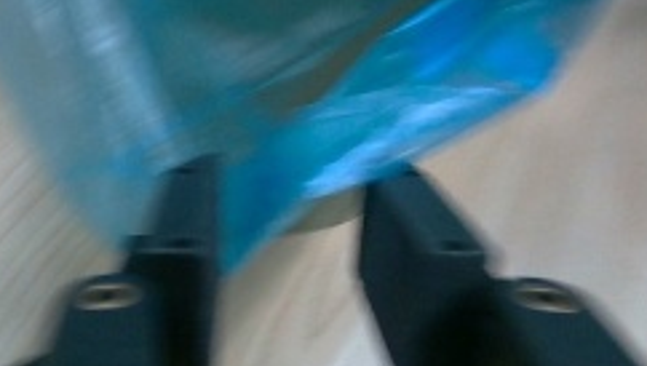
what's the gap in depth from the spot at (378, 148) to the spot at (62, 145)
About 10.4 cm

